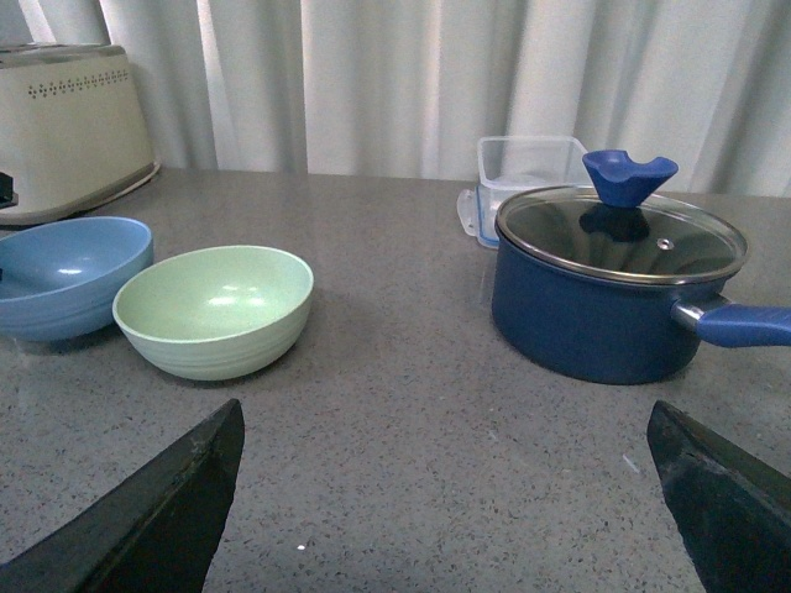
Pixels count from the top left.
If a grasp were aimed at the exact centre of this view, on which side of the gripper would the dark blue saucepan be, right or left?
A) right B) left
A
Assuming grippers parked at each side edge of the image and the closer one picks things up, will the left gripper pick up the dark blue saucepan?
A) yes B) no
B
